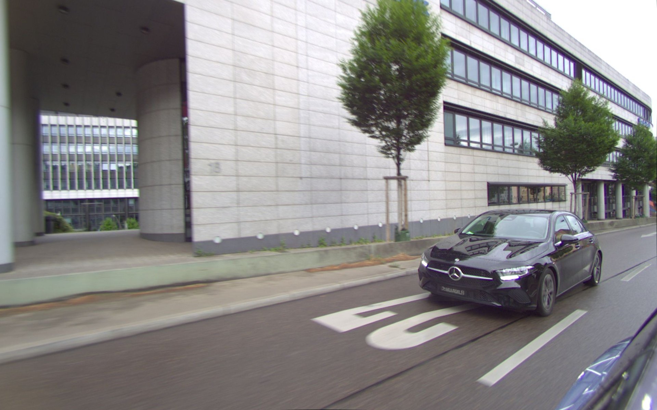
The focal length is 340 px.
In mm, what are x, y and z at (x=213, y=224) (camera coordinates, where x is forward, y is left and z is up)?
(10803, 3507, -731)

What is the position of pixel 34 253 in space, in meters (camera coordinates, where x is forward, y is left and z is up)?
(11.14, 9.50, -1.64)

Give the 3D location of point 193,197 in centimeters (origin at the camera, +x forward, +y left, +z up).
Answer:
(1047, 401, 9)

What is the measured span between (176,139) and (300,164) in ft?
18.4

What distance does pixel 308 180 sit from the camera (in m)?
13.0

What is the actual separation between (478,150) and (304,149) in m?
12.7

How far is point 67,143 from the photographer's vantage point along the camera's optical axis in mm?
71354

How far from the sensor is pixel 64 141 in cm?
7105

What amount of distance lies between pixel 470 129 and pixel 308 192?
17321 mm

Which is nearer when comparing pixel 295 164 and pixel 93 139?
pixel 295 164

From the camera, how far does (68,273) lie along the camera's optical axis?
7.94m

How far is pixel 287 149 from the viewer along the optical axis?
492 inches

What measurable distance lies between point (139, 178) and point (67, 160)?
7203 cm

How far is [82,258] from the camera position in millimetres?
10077

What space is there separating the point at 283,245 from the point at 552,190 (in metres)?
25.5

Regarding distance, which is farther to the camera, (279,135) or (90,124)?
(90,124)

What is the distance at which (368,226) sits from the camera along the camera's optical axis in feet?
48.5

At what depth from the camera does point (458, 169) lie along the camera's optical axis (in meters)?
19.2

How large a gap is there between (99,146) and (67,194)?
11627mm

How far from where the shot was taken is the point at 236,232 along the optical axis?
11.3 meters

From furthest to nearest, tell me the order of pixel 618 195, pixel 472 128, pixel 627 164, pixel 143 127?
pixel 618 195, pixel 627 164, pixel 472 128, pixel 143 127

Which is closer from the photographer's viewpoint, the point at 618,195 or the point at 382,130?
the point at 382,130

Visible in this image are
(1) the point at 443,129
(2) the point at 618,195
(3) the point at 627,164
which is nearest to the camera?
(1) the point at 443,129
